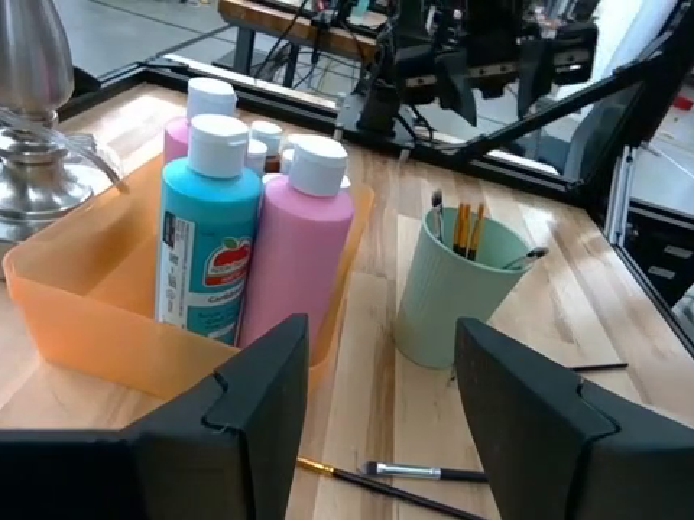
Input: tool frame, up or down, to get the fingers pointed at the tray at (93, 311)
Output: Down.
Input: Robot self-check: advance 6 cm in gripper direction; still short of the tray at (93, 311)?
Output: Yes.
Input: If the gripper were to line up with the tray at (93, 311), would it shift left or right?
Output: Left.
